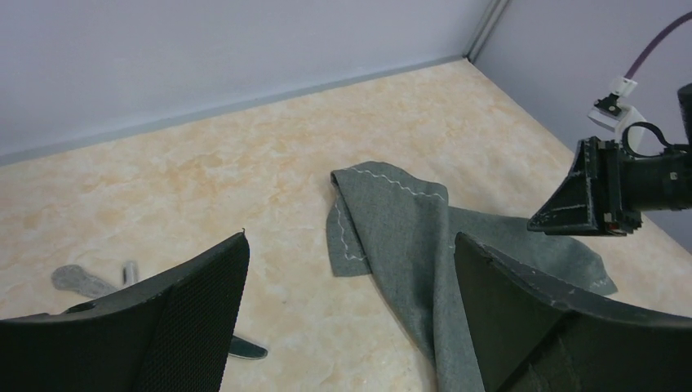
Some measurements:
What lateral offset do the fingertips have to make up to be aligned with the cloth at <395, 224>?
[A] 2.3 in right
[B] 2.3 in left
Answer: A
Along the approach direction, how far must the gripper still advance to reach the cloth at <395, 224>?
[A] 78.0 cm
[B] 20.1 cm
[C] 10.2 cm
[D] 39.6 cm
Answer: B
